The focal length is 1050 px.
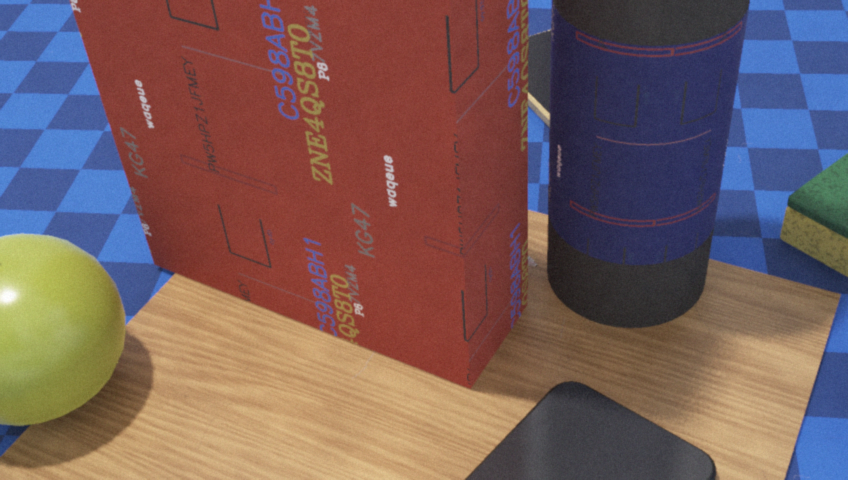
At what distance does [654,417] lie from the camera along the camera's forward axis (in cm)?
44.7

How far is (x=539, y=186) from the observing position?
571 millimetres

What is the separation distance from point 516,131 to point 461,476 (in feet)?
0.47

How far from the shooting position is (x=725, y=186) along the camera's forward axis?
0.56 meters

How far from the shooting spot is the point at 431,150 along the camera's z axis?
383 millimetres

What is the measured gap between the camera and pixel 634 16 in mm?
380

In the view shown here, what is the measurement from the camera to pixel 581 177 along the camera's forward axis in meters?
0.44

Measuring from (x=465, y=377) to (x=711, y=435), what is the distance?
10.6 centimetres

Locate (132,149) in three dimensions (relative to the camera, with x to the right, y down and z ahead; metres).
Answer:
(-0.134, -0.041, 0.483)

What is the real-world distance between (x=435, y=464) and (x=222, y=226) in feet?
0.48

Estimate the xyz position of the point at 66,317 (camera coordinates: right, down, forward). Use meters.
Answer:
(-0.145, 0.031, 0.426)

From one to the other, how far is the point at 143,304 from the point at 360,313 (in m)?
0.12

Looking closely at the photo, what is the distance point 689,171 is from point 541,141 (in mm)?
180

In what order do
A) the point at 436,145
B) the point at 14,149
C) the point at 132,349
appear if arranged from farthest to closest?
the point at 14,149, the point at 132,349, the point at 436,145

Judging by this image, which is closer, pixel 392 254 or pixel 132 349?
pixel 392 254

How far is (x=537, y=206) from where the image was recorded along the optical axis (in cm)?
55.9

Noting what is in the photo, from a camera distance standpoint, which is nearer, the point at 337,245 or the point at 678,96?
the point at 678,96

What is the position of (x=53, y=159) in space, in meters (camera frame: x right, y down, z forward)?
(-0.217, -0.047, 0.618)

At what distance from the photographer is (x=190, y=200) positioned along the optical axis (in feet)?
1.59

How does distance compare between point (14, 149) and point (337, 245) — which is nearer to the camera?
point (337, 245)

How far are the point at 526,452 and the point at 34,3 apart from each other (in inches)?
20.97

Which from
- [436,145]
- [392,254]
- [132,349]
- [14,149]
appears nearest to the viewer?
[436,145]

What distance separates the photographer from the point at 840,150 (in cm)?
57.8
